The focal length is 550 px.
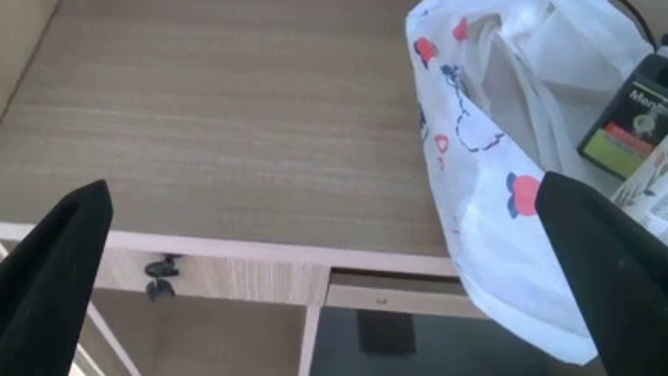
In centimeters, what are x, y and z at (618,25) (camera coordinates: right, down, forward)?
(25.2, -14.4, 52.3)

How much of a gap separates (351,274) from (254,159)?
5.70 inches

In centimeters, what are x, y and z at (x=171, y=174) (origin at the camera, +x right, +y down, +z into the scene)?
(-14.0, -1.1, 45.7)

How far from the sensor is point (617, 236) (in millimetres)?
106

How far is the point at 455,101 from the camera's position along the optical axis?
393 millimetres

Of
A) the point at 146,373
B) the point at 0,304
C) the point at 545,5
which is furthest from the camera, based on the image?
the point at 146,373

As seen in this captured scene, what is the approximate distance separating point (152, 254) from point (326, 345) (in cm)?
71.1

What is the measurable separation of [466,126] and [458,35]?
173mm

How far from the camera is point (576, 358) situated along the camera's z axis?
0.410m

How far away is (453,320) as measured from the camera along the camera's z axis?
3.832ft

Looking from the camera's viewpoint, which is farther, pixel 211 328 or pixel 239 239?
pixel 211 328

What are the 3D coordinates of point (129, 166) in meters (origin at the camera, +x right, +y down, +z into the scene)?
(-0.177, -0.019, 0.456)

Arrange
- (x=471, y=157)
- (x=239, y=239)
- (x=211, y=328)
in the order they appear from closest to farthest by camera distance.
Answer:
1. (x=471, y=157)
2. (x=239, y=239)
3. (x=211, y=328)

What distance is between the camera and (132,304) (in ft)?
2.598

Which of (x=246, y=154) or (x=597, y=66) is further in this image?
(x=597, y=66)

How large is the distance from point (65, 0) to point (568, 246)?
0.614m

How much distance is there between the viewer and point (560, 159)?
513mm

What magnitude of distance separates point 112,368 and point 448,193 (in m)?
0.676

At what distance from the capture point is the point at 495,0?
506 millimetres

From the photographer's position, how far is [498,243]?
378 mm

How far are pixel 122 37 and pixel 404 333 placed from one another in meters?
0.828

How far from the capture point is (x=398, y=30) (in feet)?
2.006

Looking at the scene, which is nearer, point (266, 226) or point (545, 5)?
point (266, 226)
